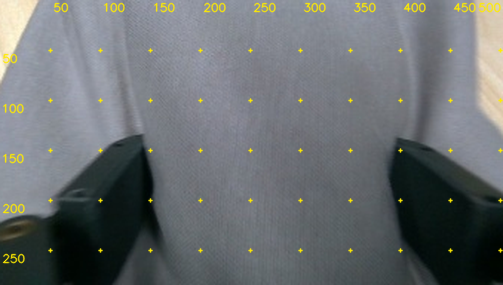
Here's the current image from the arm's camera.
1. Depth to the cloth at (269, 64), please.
9 centimetres
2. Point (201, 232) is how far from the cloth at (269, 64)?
5 centimetres
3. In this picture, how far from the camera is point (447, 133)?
10 centimetres
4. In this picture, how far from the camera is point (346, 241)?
8 centimetres
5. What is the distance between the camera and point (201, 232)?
8 centimetres
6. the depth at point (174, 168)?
9 centimetres
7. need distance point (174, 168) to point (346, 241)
5 centimetres
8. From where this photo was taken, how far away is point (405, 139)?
9 centimetres
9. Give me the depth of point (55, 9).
10 centimetres
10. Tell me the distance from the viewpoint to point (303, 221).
8 centimetres
